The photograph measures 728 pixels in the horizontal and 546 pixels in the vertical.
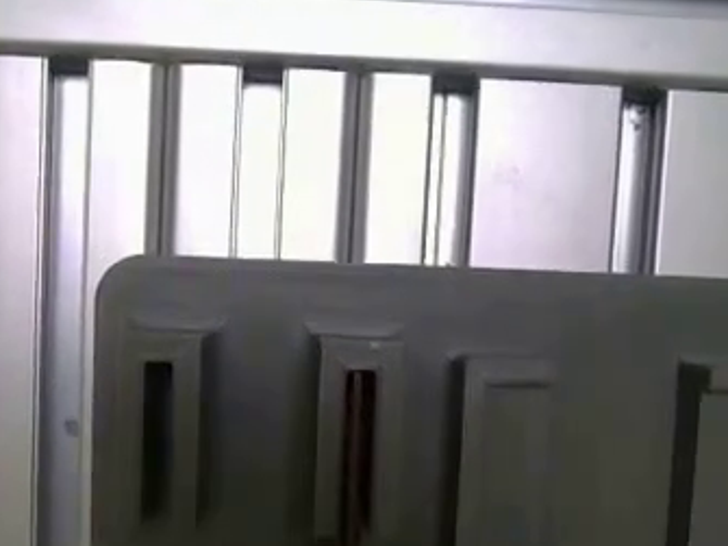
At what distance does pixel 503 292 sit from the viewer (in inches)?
6.87

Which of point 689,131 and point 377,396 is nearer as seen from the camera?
point 377,396

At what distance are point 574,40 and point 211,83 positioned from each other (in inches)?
2.95

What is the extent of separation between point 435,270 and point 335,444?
0.136 feet

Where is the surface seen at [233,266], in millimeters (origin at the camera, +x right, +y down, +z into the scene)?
(-26, -1, 169)

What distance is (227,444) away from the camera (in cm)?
16.7

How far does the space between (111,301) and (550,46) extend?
103 millimetres

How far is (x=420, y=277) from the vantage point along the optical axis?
17.3 centimetres

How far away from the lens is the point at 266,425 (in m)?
0.168

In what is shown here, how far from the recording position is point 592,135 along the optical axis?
7.33 inches

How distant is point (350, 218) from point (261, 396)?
0.136ft

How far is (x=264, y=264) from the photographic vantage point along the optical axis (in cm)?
17.1

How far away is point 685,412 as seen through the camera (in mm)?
176

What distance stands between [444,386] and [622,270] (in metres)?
0.047

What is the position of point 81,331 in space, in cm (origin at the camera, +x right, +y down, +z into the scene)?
(-5.9, 1.2, 17.4)

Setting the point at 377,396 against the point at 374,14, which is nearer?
the point at 377,396

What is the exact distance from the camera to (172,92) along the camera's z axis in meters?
0.179

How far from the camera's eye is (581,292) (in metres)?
0.176

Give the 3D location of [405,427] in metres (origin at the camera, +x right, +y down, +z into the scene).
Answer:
(0.008, 0.031, 0.170)

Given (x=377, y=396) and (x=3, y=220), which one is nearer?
(x=377, y=396)

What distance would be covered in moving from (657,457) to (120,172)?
4.87 inches
